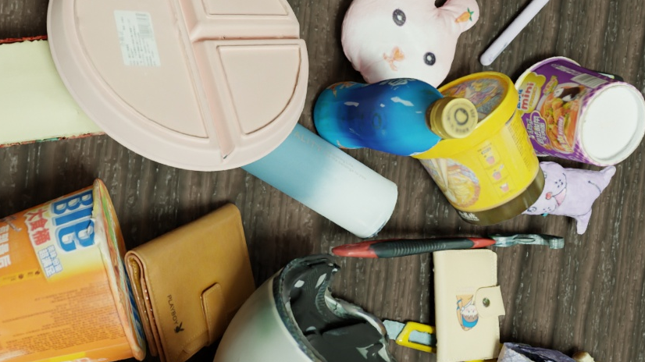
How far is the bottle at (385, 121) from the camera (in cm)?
60.8
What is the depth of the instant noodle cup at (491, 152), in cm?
70.3
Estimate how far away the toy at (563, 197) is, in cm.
76.2
